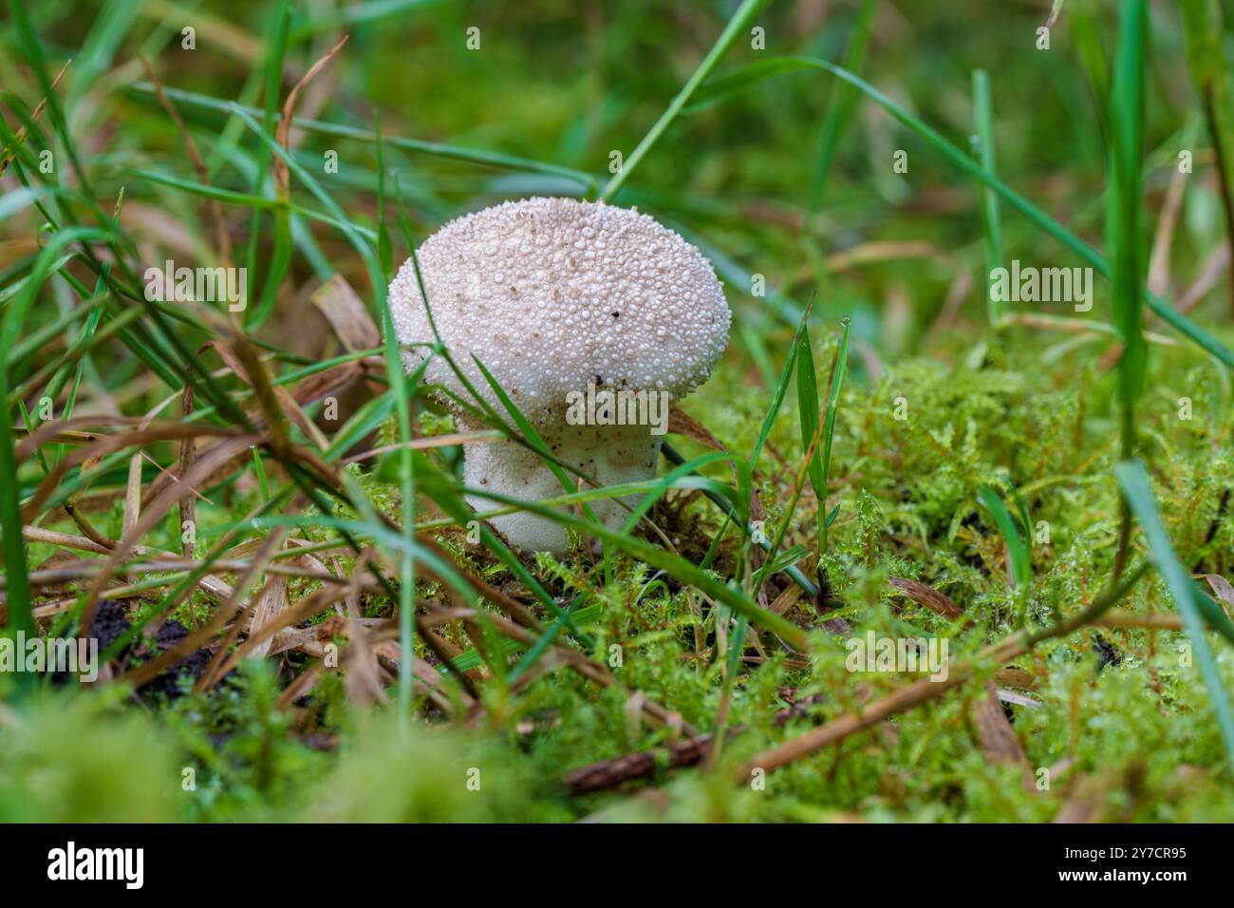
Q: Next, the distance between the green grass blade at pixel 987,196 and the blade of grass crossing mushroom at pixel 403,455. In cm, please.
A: ~14.6 cm
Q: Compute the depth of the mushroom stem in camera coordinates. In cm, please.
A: ~21.7 cm
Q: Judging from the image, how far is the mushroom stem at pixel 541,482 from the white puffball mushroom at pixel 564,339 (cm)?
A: ~3.0 cm
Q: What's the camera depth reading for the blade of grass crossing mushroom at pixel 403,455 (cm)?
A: ~15.8 cm
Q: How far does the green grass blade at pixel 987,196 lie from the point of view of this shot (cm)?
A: ~26.1 cm
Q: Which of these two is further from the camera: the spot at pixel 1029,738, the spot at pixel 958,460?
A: the spot at pixel 958,460
